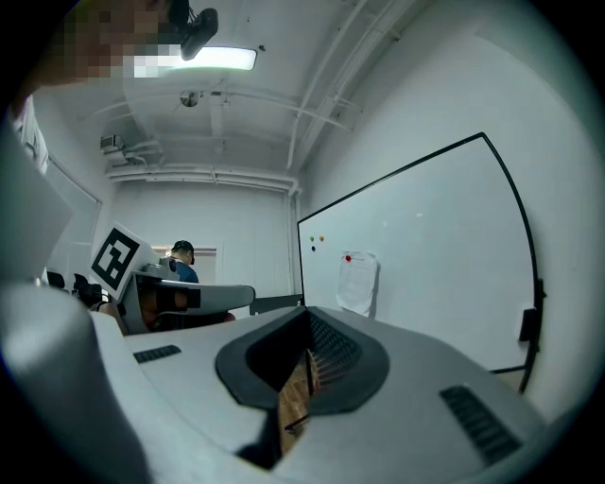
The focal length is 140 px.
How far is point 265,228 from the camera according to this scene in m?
2.353

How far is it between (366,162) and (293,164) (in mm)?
1647

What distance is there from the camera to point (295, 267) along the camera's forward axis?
2342mm

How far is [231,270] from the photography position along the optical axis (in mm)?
1957

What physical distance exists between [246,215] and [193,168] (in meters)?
1.133

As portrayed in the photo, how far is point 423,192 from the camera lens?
46.1 cm

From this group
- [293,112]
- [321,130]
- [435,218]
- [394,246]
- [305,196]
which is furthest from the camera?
[305,196]

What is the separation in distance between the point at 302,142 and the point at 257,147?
91.8 centimetres

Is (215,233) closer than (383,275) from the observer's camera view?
No

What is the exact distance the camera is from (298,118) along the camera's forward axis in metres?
1.714

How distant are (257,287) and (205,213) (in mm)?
1467

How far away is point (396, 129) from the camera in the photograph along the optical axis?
0.963m

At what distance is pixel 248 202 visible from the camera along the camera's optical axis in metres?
2.365

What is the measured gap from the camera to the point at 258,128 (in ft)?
6.689

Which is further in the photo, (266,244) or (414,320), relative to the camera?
(266,244)

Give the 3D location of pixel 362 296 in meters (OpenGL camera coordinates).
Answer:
(0.276, -0.270, -0.618)

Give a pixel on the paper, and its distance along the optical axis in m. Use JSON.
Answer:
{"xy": [357, 281], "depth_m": 0.658}

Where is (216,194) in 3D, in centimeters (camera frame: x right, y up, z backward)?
(-152.0, 77.6, -218.2)
